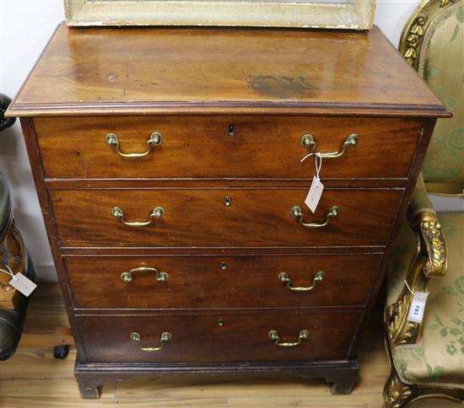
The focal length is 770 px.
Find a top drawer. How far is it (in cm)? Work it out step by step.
Location: (223, 146)
Opposite edges: (41, 146), (416, 142)
Apparent span = sqrt((416 - 41)^2 + (146 - 142)^2) = 375 px
Actual span ≈ 73.3 cm
Depth = focal length * actual span / apparent span = 770 * 73.3 / 375 = 150.5 cm
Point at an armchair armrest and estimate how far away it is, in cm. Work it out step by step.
Location: (418, 267)
Opposite edges: (401, 343), (420, 174)
Apparent span = sqrt((420 - 401)^2 + (343 - 174)^2) = 170 px
Actual span ≈ 36.9 cm
Depth = focal length * actual span / apparent span = 770 * 36.9 / 170 = 167.1 cm
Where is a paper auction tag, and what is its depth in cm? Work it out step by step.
Location: (314, 194)
Opposite edges: (311, 211), (318, 178)
Apparent span = sqrt((318 - 311)^2 + (211 - 178)^2) = 34 px
Actual span ≈ 6.8 cm
Depth = focal length * actual span / apparent span = 770 * 6.8 / 34 = 154.0 cm
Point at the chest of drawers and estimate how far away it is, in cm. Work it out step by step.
Location: (220, 193)
Opposite edges: (45, 220), (419, 163)
Apparent span = sqrt((419 - 45)^2 + (220 - 163)^2) = 378 px
Actual span ≈ 79.0 cm
Depth = focal length * actual span / apparent span = 770 * 79.0 / 378 = 160.9 cm
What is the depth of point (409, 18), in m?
1.78
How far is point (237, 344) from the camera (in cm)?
190.1
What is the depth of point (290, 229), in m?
1.65
